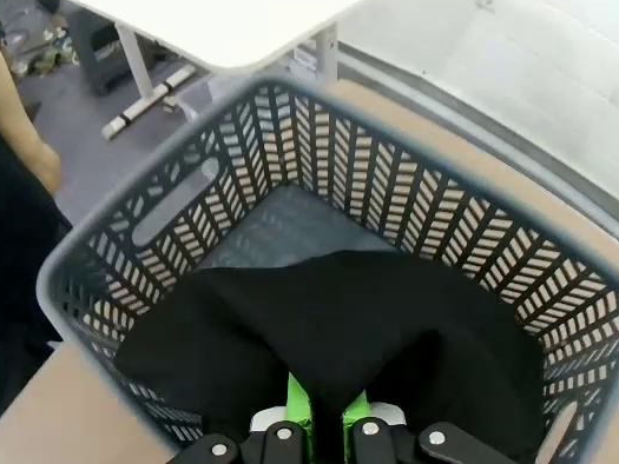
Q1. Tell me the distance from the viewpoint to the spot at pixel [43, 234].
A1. 50.8 centimetres

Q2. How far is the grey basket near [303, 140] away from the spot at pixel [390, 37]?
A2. 148.1 centimetres

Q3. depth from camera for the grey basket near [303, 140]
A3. 32.7 centimetres

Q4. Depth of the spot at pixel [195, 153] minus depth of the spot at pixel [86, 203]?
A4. -121.0 centimetres

